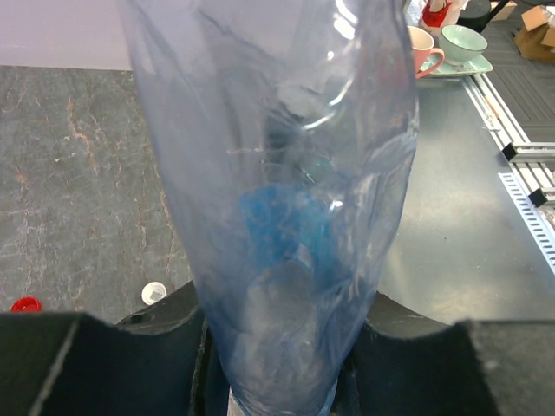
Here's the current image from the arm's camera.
does point (376, 226) sit closer to the lens than point (425, 185) does
Answer in JSON. -> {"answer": true}
depth check: point (91, 245) vs point (354, 147), which is farther
Answer in JSON. -> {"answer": "point (91, 245)"}
For this image, determine the depth of point (343, 236). Give it in inches. Answer in JSON. -> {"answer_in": 2.8}
Which is farther away in this picture, point (19, 21) or point (261, 237)? Answer in JSON. -> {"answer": "point (19, 21)"}
